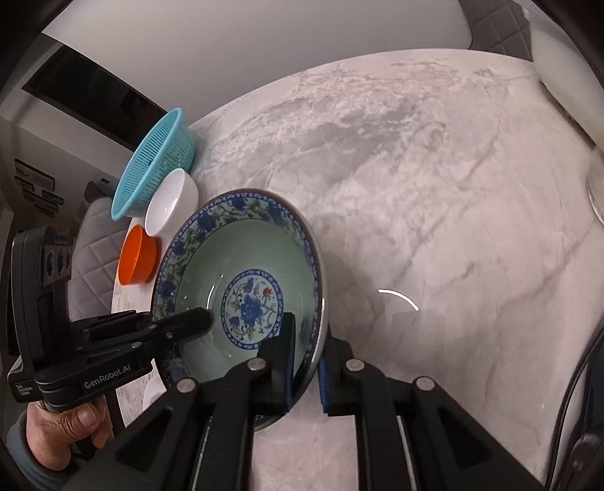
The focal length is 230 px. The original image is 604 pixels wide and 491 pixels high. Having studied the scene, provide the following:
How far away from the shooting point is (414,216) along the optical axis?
0.177 meters

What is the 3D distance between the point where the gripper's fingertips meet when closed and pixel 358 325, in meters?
0.064

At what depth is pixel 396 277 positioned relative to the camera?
172 millimetres

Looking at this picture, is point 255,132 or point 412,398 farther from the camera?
point 255,132

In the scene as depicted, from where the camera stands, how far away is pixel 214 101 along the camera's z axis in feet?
2.554

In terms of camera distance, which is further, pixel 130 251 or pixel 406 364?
pixel 130 251

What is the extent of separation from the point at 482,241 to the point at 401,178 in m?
0.092

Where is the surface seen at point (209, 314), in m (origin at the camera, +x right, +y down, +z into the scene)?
(-0.076, 0.043, 0.175)

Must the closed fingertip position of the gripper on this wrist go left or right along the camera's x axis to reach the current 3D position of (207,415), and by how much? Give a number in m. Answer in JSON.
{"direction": "left", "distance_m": 0.033}

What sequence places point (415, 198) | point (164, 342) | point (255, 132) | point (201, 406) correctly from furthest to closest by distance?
point (255, 132)
point (415, 198)
point (164, 342)
point (201, 406)

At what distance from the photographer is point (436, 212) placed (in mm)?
168

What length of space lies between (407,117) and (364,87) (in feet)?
0.303

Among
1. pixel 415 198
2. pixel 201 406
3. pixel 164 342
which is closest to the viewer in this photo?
pixel 201 406

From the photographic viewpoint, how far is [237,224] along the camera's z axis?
158 mm

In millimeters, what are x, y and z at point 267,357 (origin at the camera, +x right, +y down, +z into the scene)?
(-14, 38, 86)

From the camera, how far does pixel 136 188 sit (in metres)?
0.282

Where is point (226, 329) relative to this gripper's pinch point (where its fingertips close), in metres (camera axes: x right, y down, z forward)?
(-0.061, 0.017, 0.041)

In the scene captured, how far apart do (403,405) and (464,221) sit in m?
0.158

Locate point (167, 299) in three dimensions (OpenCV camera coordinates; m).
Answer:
(-0.116, 0.033, 0.172)

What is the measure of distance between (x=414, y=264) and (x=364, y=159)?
119mm

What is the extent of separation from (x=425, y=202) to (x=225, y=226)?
165mm

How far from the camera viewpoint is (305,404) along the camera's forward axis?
0.562ft

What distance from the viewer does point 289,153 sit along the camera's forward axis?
0.264 m

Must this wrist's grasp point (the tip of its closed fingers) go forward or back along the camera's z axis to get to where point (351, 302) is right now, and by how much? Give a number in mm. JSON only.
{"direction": "forward", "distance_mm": 53}

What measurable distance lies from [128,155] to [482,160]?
233.2 cm

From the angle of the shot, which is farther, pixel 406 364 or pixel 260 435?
pixel 260 435

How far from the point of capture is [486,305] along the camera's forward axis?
0.434 ft
